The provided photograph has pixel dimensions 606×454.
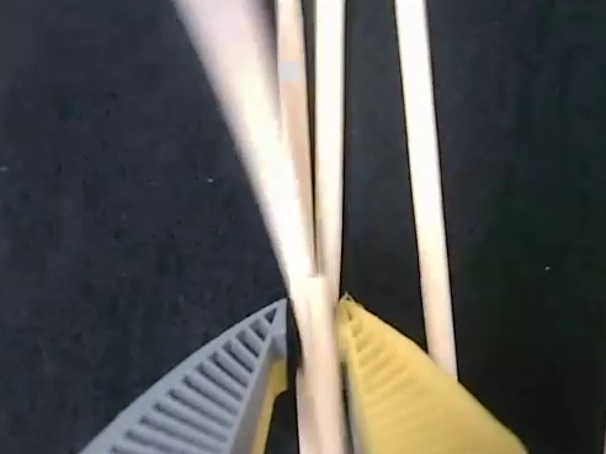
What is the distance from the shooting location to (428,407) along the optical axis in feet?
0.31

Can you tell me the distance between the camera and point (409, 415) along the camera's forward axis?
9.3cm

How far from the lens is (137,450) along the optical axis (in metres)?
0.09

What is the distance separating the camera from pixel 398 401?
0.318 feet

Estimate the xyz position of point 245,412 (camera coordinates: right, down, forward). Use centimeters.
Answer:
(-1.0, 3.2, 9.7)

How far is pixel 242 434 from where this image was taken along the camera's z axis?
9.4 centimetres

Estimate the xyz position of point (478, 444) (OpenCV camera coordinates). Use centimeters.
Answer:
(2.7, 3.4, 8.5)

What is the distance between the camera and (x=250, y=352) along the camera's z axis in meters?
0.11

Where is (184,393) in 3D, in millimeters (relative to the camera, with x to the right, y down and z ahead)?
(-21, 30, 100)

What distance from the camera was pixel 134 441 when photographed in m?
0.09

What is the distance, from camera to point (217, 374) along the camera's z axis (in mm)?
106

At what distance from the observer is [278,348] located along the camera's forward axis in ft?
0.39
